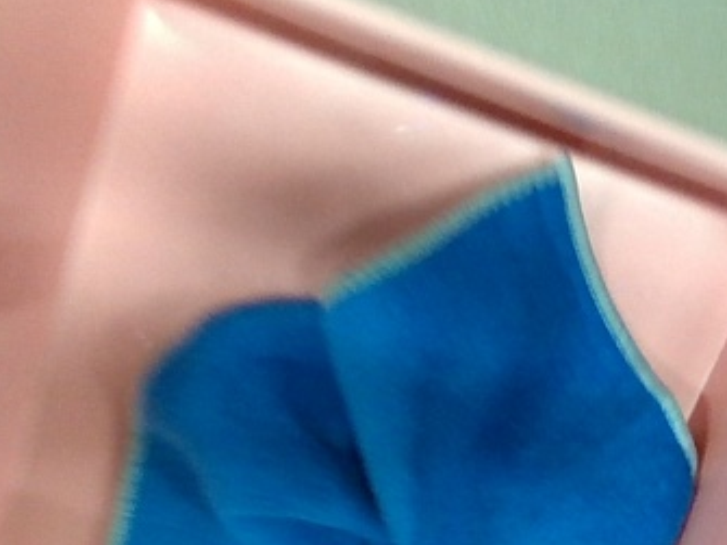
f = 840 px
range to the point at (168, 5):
0.272 meters
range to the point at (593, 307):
0.269 meters
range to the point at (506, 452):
0.275 meters
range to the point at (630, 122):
0.169 meters
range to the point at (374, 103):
0.272 meters
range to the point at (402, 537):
0.272 meters
